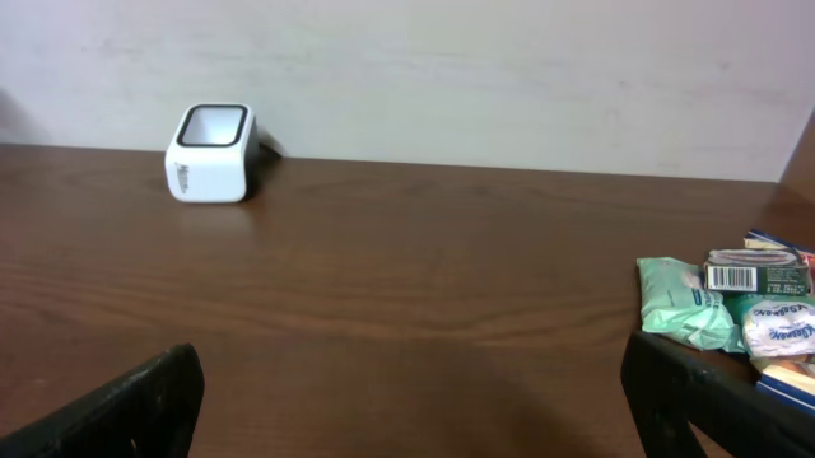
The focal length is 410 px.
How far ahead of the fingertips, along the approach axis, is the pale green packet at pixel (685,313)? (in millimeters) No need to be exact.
192 millimetres.
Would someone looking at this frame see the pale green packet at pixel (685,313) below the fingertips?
No.
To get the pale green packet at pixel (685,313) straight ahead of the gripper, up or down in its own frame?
Down.
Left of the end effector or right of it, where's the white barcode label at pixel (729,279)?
Right.
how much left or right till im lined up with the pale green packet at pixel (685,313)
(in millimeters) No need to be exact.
Right: 219 millimetres.
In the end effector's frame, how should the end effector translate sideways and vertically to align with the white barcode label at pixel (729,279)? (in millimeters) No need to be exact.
Right: 263 millimetres, then down: 105 millimetres.
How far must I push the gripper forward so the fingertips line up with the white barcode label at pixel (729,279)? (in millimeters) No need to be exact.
215 millimetres.
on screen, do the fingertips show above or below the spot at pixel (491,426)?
Above.
